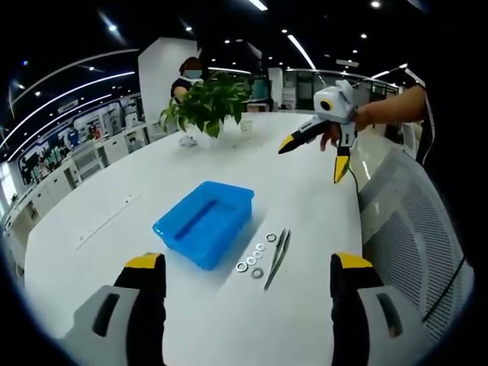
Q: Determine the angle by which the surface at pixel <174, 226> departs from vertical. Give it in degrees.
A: 7°
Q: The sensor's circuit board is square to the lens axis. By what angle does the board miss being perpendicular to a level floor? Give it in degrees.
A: 32°
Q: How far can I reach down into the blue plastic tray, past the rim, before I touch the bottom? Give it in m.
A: 0.049 m
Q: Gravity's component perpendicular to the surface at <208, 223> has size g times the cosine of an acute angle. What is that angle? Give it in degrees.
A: 1°
